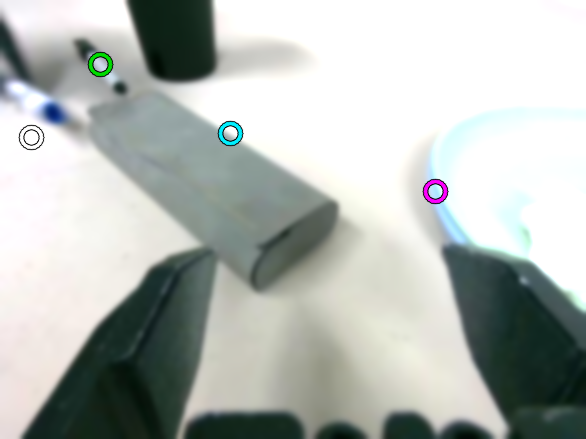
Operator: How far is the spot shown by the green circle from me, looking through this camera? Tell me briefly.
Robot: That's 26.8 centimetres.
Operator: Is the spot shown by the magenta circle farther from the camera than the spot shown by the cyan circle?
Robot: No
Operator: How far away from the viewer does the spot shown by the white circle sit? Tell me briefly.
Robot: Maybe 23.4 centimetres.
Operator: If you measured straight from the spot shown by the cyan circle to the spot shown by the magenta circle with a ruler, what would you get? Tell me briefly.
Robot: ~14.0 centimetres
